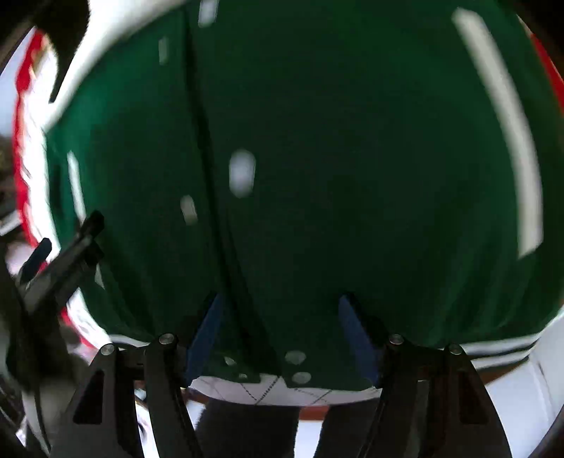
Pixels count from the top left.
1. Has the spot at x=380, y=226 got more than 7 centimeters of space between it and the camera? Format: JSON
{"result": true}
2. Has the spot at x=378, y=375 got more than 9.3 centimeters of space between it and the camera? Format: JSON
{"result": false}
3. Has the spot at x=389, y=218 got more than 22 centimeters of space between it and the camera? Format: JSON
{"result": false}
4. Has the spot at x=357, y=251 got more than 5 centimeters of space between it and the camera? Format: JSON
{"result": true}
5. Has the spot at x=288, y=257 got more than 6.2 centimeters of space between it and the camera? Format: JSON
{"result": true}
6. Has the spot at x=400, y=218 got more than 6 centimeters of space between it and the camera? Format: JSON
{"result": true}
